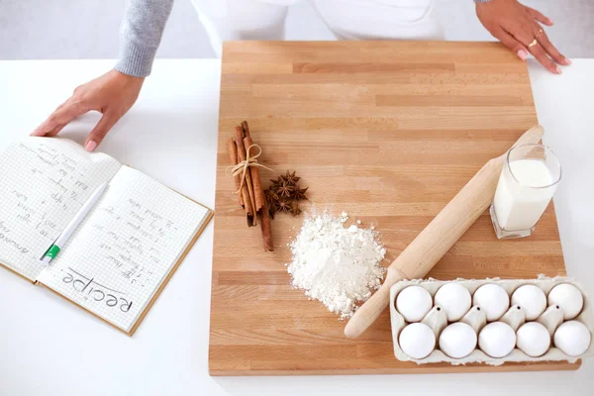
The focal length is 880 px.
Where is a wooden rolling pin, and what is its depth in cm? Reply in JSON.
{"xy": [438, 237], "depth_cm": 112.9}
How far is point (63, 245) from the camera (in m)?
1.176
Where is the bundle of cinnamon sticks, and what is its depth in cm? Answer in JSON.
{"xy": [249, 183], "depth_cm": 119.1}
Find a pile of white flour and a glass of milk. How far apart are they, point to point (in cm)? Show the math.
Pile of white flour: pixel (337, 262), depth ≈ 112.7 cm
Glass of milk: pixel (524, 189), depth ≈ 108.1 cm
Gap across the image ≈ 24.5 cm
Depth gap = 112.7 − 108.1 = 4.6 cm
Straight-line distance = √(gap across the image² + depth gap²) = √(24.5² + 4.6²) = 24.9 cm
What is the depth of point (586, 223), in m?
1.212
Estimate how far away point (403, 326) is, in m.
1.050
